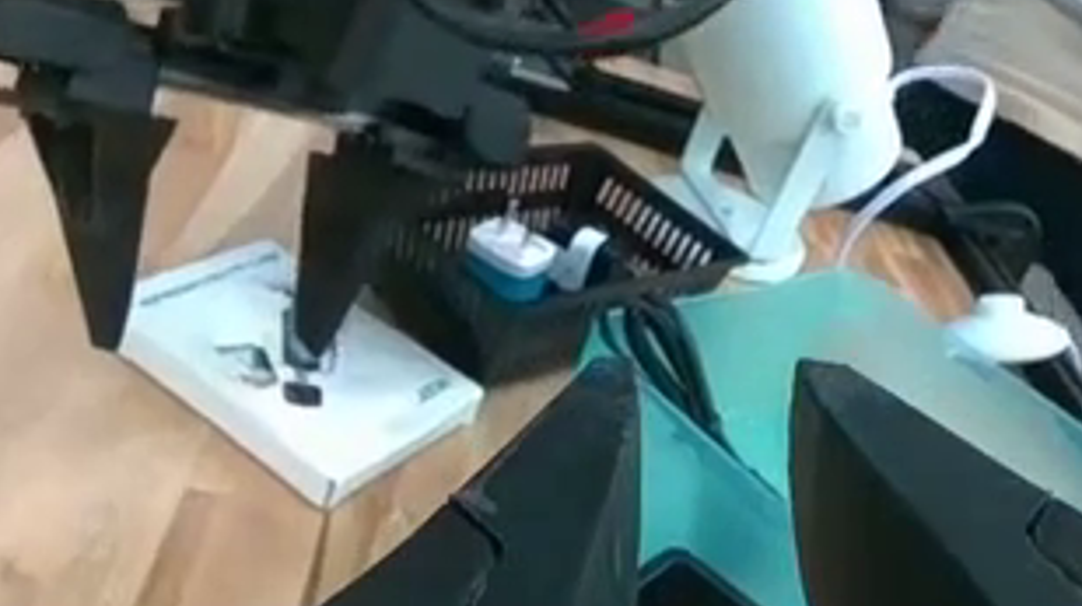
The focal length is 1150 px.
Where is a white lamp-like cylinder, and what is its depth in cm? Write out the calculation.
Location: (786, 54)
Edges: (692, 71), (891, 90)
Apparent size = sqrt((891 - 692)^2 + (90 - 71)^2) = 200 px
Actual size ≈ 10.8 cm
Depth = focal length * actual size / apparent size = 1150 * 10.8 / 200 = 62.1 cm
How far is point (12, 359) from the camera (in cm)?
38.0
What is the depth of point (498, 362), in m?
0.45
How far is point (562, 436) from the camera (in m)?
0.09
